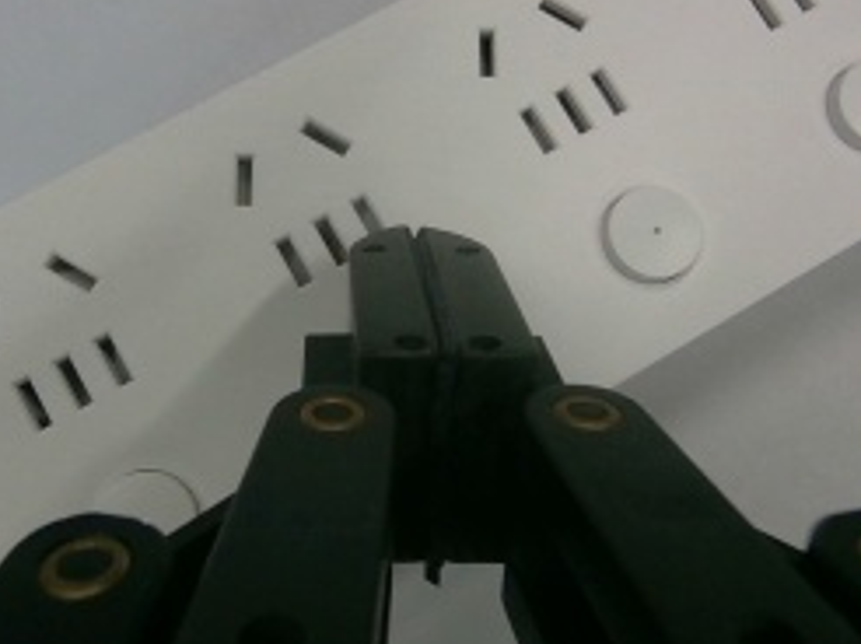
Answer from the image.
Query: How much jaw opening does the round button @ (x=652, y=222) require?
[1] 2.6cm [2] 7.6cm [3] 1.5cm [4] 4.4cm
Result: [3] 1.5cm
